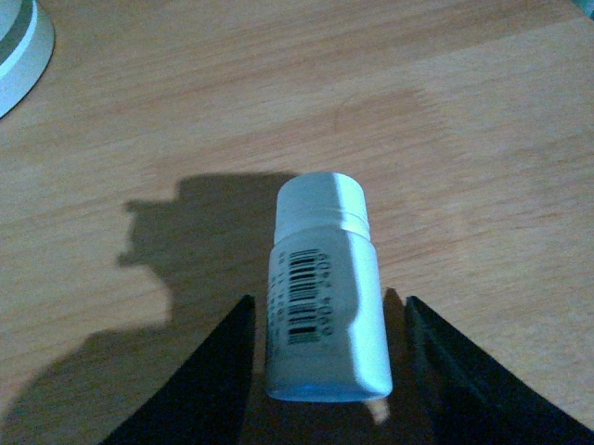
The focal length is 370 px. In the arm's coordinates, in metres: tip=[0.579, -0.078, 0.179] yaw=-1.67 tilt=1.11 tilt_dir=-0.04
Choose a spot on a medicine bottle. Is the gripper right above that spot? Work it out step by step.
Medicine bottle: at (325, 307)
Spot straight below the gripper: (326, 309)
Gap right in the image ≈ 0.001 m
Gap up in the image ≈ -0.006 m
Image right, in the arm's axes = (cos(yaw), sin(yaw)) = (cos(-1.67), sin(-1.67)) = (-0.099, -0.995)
Image up, in the arm's axes = (-sin(yaw), cos(yaw)) = (0.995, -0.099)
Move = gap right · image right + gap up · image up = 0.001 · (-0.099, -0.995) + (-0.006) · (0.995, -0.099) = (-0.006, 0.000) m
Goal = tip + move = (0.579, -0.078) + (-0.006, 0.000) = (0.573, -0.078) m
Distance to move = √((-0.006)² + 0.000²) = 0.006 m
Lined up (within 0.02 m)? 0.006 < 0.02, so yes
